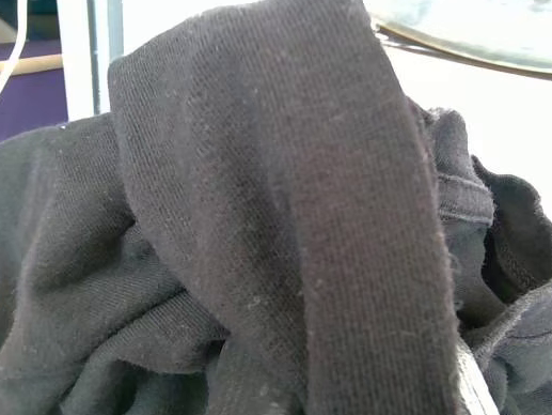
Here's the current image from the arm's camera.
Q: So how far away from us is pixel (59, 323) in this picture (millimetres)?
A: 79 millimetres
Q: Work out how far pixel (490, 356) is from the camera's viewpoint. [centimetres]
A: 7.9 centimetres
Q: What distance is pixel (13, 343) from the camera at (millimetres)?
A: 86 millimetres
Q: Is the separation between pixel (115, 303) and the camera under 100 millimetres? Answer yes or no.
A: yes
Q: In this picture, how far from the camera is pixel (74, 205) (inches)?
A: 3.1 inches
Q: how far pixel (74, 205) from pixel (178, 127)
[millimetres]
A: 29 millimetres
